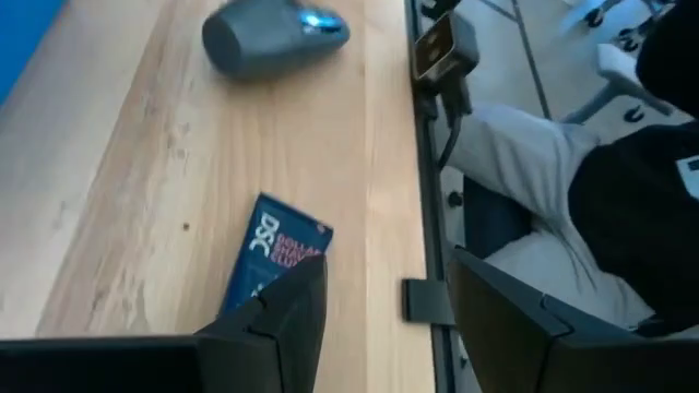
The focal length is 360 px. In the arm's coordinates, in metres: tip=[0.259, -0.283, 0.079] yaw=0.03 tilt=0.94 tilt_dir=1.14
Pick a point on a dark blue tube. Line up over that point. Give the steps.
Dark blue tube: at (273, 260)
Where the gripper would land: (283, 304)
Offset right in the picture ≈ -0.012 m
Offset up in the picture ≈ 0.017 m
Picture right, in the arm's axes = (cos(yaw), sin(yaw)) = (cos(0.03), sin(0.03)) = (1.000, 0.030)
Picture up, in the arm's axes = (-sin(yaw), cos(yaw)) = (-0.030, 1.000)
Move = offset right × picture right + offset up × picture up = -0.012 × (1.000, 0.030) + 0.017 × (-0.030, 1.000) = (-0.013, 0.017) m
New position = tip + move = (0.259, -0.283) + (-0.013, 0.017) = (0.246, -0.266) m
Distance to move = √((-0.013)² + 0.017²) = 0.021 m
Already lined up (within 0.02 m)? 0.021 ≥ 0.02, so no
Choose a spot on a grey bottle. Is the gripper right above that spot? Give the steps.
Grey bottle: at (268, 35)
Where the gripper would land: (283, 304)
Offset right in the picture ≈ -0.035 m
Offset up in the picture ≈ 0.132 m
Picture right, in the arm's axes = (cos(yaw), sin(yaw)) = (cos(0.03), sin(0.03)) = (1.000, 0.030)
Picture up, in the arm's axes = (-sin(yaw), cos(yaw)) = (-0.030, 1.000)
Move = offset right × picture right + offset up × picture up = -0.035 × (1.000, 0.030) + 0.132 × (-0.030, 1.000) = (-0.039, 0.131) m
New position = tip + move = (0.259, -0.283) + (-0.039, 0.131) = (0.220, -0.152) m
Distance to move = √((-0.039)² + 0.131²) = 0.137 m
Lined up (within 0.02 m)? 0.137 ≥ 0.02, so no
